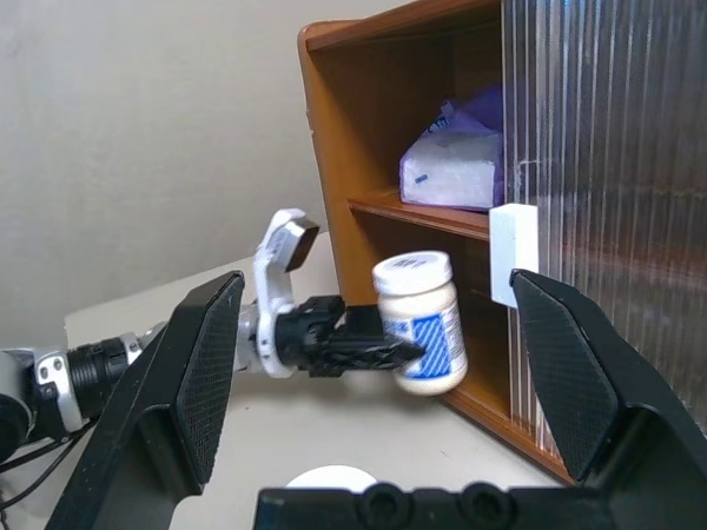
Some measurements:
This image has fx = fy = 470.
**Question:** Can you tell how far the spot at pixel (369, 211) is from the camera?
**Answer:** 38.6 cm

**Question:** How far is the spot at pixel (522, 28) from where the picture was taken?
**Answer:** 21.8 cm

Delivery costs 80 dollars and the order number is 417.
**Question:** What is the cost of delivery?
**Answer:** Delivery costs 80 dollars.

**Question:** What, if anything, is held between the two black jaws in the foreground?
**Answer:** Nothing is held between the two foreground jaws.

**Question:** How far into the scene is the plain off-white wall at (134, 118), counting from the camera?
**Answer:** 87.6 cm

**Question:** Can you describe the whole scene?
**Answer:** A robot arm with a black gripper is at a white jar with a blue-and-white label, next to a brown wooden cabinet on a pale surface. The cabinet has a ribbed see-through door with a white handle, and a purple and white package sits on its shelf. Two black jaws frame the view in the foreground, and a plain light wall is behind.

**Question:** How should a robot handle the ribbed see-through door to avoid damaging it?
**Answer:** Move it slowly by its handle

